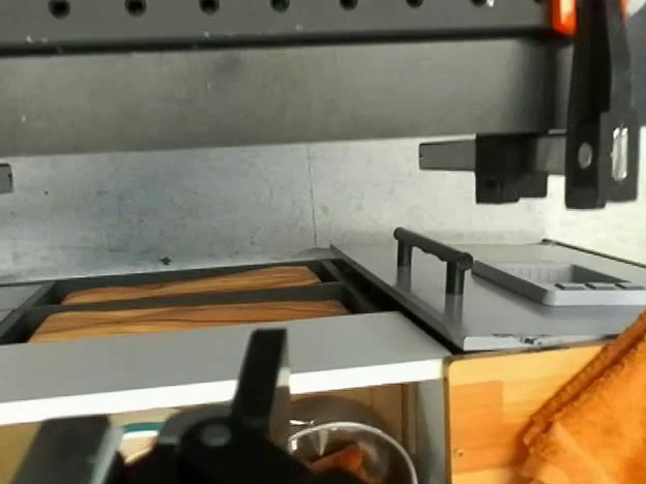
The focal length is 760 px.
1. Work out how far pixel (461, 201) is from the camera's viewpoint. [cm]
105.4 cm.
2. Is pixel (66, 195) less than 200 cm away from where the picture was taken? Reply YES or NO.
YES.
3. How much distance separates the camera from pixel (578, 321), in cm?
54.6 cm.
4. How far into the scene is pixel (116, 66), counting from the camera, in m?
0.284 m.
